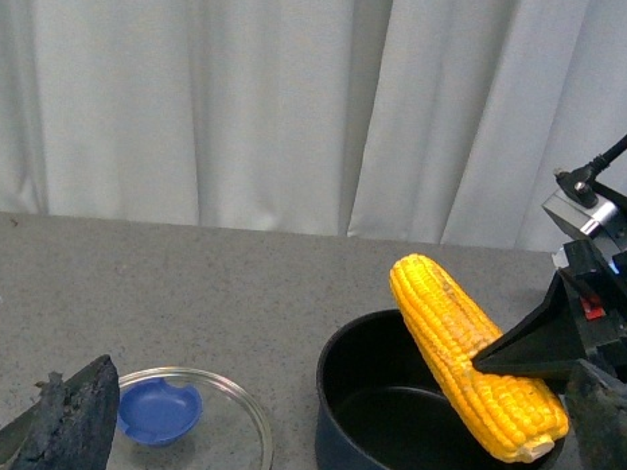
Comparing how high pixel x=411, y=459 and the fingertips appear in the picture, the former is lower.
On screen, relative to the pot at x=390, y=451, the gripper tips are higher.
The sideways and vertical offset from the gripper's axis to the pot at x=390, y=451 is 7.0 centimeters right and 25.9 centimeters down.
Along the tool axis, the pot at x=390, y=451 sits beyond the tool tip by 21.6 centimeters.
